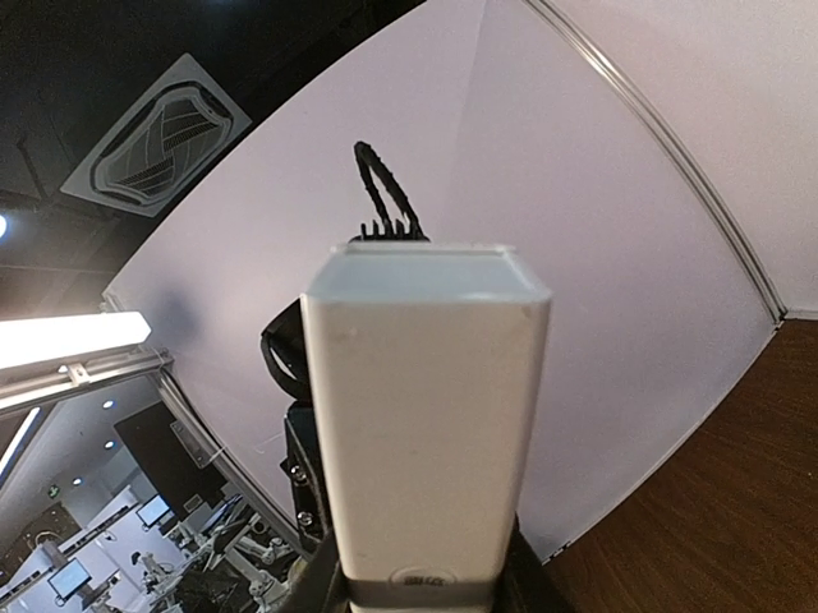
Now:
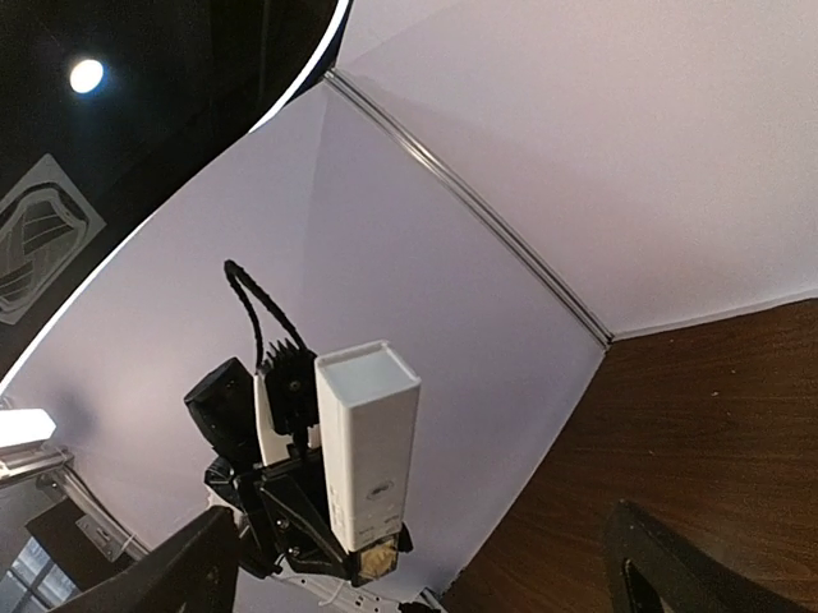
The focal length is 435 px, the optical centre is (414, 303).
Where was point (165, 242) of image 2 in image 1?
[293, 136]
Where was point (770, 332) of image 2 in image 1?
out of view
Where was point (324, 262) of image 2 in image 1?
[476, 171]
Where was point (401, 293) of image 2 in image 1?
[563, 218]
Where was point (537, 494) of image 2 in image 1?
[669, 482]
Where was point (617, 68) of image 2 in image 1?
out of view
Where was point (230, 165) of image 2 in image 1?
[372, 55]
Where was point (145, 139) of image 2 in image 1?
[293, 39]
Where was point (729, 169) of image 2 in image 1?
out of view
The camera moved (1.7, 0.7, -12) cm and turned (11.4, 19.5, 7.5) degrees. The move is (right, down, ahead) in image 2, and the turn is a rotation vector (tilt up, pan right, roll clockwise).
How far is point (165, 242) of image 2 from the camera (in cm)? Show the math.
Match in image 1: (293, 136)
Lens distortion: too large to triangulate
Depth ≈ 75.1 cm
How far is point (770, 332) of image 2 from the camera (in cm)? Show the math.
Match in image 1: out of view, so can't triangulate
Depth ≈ 54.0 cm
